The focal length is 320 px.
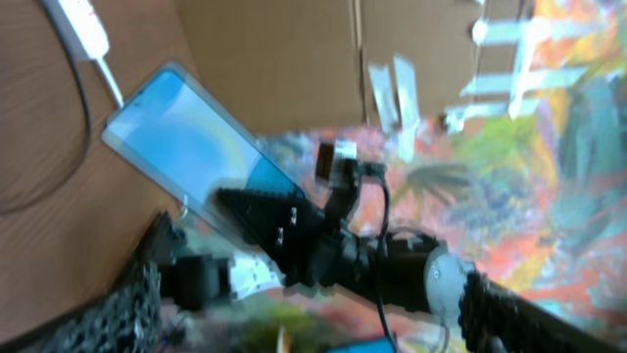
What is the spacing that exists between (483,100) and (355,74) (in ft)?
1.25

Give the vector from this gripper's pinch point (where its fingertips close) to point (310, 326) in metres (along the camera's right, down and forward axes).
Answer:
(-0.018, 0.606, 1.268)

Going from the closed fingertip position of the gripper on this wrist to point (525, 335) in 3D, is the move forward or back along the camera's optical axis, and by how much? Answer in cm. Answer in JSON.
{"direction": "back", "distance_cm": 2.7}

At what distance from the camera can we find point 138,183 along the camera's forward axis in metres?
0.56

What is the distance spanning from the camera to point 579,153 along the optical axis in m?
1.00

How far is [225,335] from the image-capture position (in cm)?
140.7

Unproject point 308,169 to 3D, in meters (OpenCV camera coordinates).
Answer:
(-0.021, -0.026, 1.043)

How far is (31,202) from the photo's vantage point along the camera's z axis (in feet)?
1.19

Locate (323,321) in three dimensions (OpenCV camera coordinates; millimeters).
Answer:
(40, 611, 1346)

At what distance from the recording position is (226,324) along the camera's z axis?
1.36 m

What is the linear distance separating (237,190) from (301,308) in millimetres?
1160

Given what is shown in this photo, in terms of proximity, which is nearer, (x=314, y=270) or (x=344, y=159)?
(x=314, y=270)

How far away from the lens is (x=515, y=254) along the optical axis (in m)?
1.27

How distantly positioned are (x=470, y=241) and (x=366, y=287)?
1.09 meters

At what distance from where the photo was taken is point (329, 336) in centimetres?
140.7

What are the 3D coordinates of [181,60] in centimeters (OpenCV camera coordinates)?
(-32.3, -28.4, 77.1)

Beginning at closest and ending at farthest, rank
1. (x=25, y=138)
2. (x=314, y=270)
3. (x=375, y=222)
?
(x=314, y=270) < (x=25, y=138) < (x=375, y=222)

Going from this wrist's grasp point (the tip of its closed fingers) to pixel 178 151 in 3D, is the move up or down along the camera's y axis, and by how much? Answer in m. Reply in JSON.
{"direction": "up", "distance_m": 0.054}

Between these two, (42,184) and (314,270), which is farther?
(42,184)

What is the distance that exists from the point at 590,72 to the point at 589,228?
0.65 meters

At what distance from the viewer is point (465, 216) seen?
3.791 feet

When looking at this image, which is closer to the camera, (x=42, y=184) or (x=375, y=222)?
(x=42, y=184)

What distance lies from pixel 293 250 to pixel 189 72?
694mm

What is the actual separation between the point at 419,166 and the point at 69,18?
3.034ft

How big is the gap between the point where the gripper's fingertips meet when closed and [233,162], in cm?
18.9

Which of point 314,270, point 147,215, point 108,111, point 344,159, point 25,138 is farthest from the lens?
point 147,215

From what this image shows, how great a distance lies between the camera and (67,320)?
63mm
